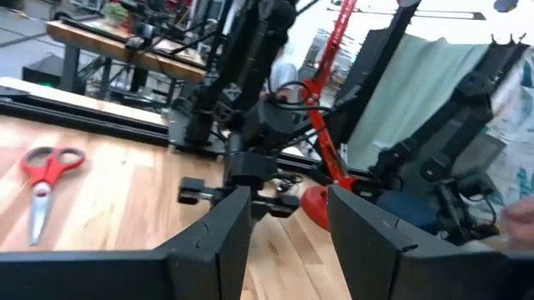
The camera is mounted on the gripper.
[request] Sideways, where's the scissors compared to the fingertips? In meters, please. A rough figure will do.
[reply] left: 0.32 metres
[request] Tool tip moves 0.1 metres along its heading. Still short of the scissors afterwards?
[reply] yep
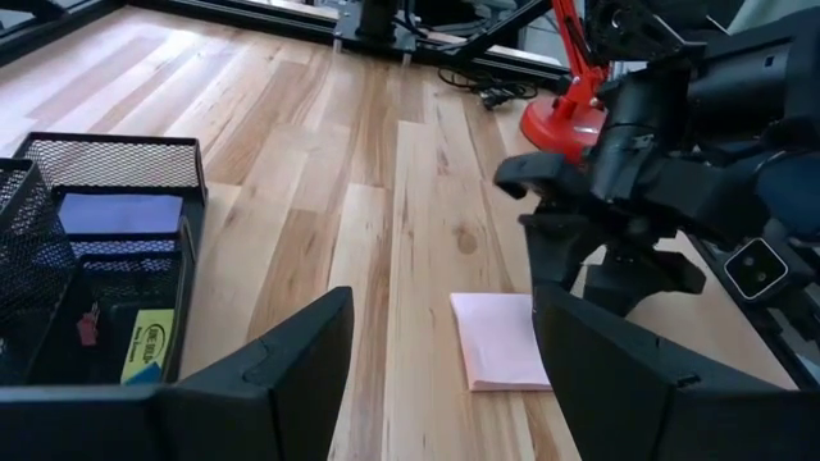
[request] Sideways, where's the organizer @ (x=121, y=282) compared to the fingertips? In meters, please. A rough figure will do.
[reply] left: 0.19 metres
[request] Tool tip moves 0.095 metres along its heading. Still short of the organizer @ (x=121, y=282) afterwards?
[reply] yep
